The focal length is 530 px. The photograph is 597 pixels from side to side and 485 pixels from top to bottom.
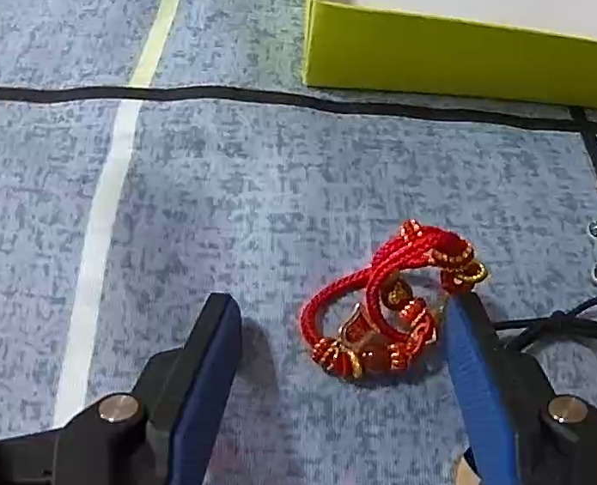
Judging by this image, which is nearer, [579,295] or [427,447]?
[427,447]

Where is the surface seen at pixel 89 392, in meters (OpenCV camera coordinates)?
(-0.049, 0.036, 0.114)

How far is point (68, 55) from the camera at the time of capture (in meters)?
0.169

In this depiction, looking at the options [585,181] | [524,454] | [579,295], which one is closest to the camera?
[524,454]

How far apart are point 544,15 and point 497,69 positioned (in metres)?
0.075

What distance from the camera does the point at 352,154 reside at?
153mm

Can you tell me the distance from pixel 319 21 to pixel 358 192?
0.169ft

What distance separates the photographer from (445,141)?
157mm

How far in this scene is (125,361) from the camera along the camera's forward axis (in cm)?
11.9

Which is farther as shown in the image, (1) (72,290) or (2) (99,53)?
(2) (99,53)

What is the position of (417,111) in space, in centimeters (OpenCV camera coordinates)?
(3.9, -4.2, 16.4)

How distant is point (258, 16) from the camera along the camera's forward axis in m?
0.186

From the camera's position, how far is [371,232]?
0.141 metres

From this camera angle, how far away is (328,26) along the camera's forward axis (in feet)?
0.476

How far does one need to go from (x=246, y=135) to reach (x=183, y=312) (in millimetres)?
57

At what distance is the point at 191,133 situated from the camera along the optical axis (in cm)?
15.4

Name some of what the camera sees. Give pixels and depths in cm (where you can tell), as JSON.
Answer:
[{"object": "black cord", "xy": [589, 328]}, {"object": "red cord bracelet", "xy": [390, 309]}, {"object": "green box", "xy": [520, 62], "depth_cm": 15.2}]

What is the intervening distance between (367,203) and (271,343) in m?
0.048
